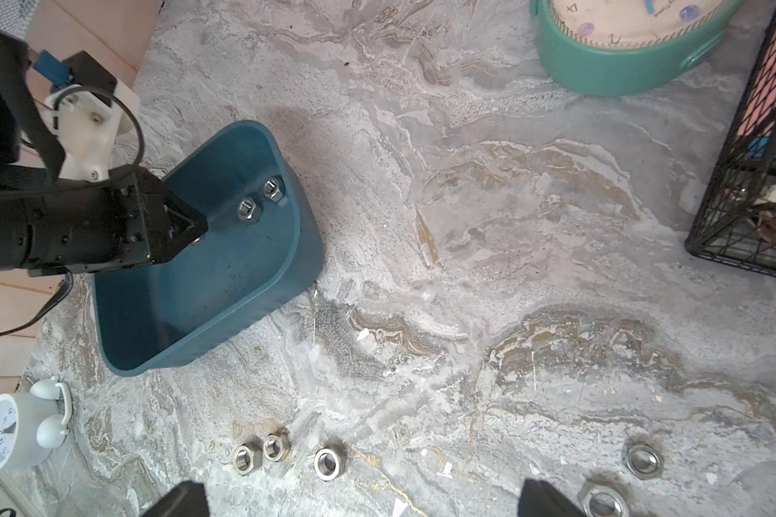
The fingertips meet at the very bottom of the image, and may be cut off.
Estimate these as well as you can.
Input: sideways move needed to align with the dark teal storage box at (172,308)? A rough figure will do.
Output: To line the gripper up with the dark teal storage box at (172,308), it needs to move 23 cm left.
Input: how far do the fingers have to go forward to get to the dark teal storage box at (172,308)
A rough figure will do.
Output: To be level with the dark teal storage box at (172,308), the gripper must still advance 29 cm.
